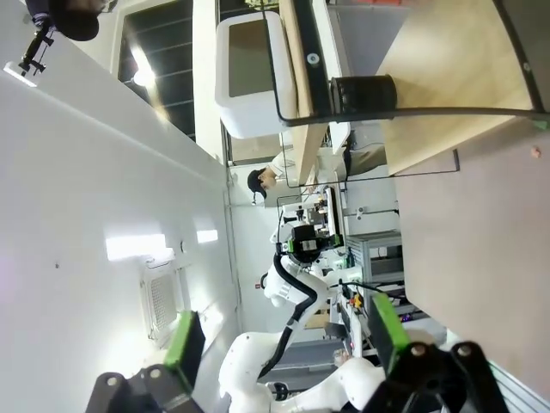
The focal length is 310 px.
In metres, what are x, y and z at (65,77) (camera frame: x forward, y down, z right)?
(1.644, -0.936, -1.454)

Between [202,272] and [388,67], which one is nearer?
[388,67]

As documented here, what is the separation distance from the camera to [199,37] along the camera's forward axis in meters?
5.246

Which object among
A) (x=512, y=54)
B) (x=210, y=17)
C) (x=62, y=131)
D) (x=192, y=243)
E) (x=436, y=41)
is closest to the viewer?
(x=512, y=54)

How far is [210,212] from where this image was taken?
4.990 m

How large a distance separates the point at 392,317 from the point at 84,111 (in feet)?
7.964

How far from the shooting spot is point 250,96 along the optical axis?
9.86 inches

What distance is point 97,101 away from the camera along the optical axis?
204.8 centimetres

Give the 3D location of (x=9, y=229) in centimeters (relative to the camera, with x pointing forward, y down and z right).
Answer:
(119.5, 8.7, -140.5)

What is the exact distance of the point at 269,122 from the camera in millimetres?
267

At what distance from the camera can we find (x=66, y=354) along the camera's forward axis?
1.462 metres

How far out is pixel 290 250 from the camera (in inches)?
28.26

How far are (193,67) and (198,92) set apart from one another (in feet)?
1.724

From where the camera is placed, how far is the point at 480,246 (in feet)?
1.646

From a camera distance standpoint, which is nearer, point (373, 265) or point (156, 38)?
point (373, 265)

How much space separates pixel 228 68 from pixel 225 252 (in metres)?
5.565

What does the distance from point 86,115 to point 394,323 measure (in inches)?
96.14

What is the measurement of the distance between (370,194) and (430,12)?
9.330 feet

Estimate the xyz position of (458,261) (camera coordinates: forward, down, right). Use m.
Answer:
(0.594, 0.108, 0.405)

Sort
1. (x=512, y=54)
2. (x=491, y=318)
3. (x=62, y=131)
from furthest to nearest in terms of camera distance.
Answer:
(x=62, y=131) > (x=491, y=318) > (x=512, y=54)

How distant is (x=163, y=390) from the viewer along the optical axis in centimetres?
8.2

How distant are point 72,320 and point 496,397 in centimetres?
215.5

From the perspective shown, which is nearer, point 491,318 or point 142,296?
point 491,318
